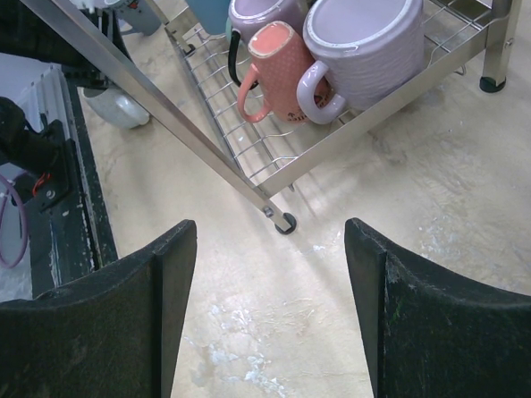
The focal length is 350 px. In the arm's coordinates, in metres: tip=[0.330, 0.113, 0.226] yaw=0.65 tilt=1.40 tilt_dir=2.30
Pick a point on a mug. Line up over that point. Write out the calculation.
Mug: at (281, 57)
Spot straight below the gripper: (366, 305)
Error right in the image: about -0.027 m
Error up in the image: about 0.198 m
Image right, in the arm's axes = (cos(yaw), sin(yaw)) = (cos(0.65), sin(0.65)) = (0.796, 0.605)
Image up, in the arm's axes = (-sin(yaw), cos(yaw)) = (-0.605, 0.796)
Move = error right * image right + error up * image up = -0.027 * (0.796, 0.605) + 0.198 * (-0.605, 0.796) = (-0.141, 0.141) m
Goal = tip + move = (0.330, 0.113) + (-0.141, 0.141) = (0.189, 0.254) m
Length of the move = sqrt((-0.141)^2 + 0.141^2) = 0.199 m
Lined up before the move (within 0.02 m)? 0.199 >= 0.02, so no
